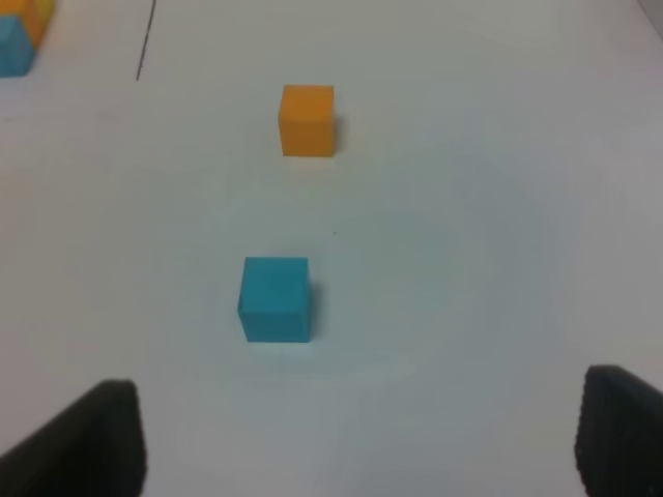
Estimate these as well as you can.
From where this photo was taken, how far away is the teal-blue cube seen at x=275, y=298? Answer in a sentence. The distance from the camera to the teal-blue cube seen at x=275, y=298 comes out to 375 mm.
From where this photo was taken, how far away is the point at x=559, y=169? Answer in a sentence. The distance from the camera to the point at x=559, y=169 comes out to 493 mm.
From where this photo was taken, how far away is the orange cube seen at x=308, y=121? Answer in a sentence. The distance from the camera to the orange cube seen at x=308, y=121 comes out to 475 mm.
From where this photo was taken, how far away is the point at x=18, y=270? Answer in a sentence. The distance from the camera to the point at x=18, y=270 comes out to 445 mm.
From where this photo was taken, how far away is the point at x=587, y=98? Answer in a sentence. The distance from the camera to the point at x=587, y=98 comes out to 543 mm.
